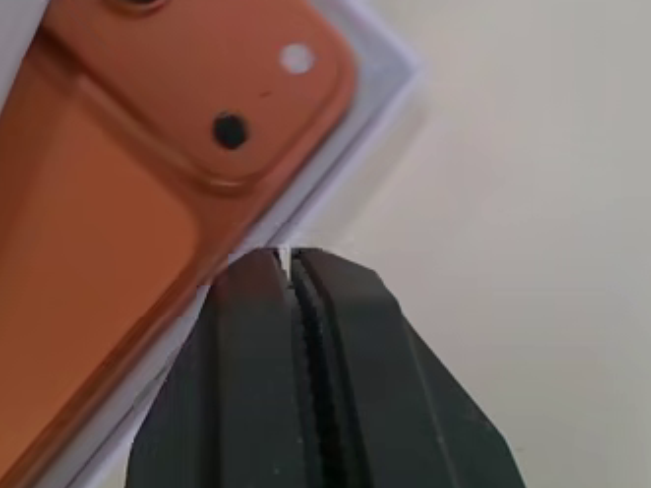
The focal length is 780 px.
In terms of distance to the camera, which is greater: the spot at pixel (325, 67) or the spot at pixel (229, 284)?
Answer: That's the spot at pixel (325, 67).
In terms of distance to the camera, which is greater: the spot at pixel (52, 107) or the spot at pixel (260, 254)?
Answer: That's the spot at pixel (52, 107).
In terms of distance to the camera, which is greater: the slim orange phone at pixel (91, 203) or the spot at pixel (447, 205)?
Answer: That's the spot at pixel (447, 205).
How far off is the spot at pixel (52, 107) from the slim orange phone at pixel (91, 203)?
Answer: It's about 1.6 cm.
